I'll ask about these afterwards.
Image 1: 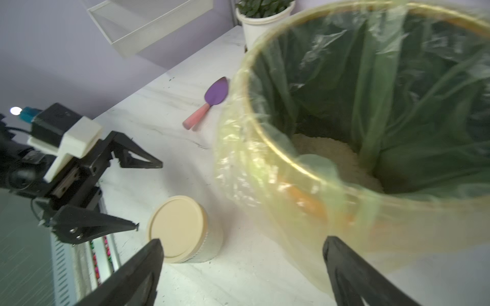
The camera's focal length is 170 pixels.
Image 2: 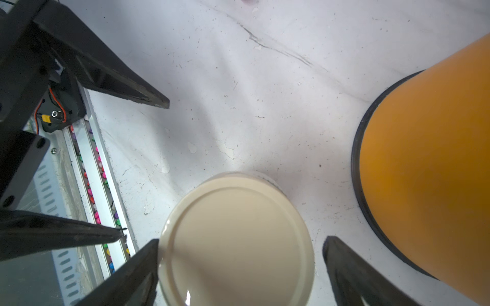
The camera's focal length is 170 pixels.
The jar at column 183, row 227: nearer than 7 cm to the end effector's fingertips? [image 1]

No.

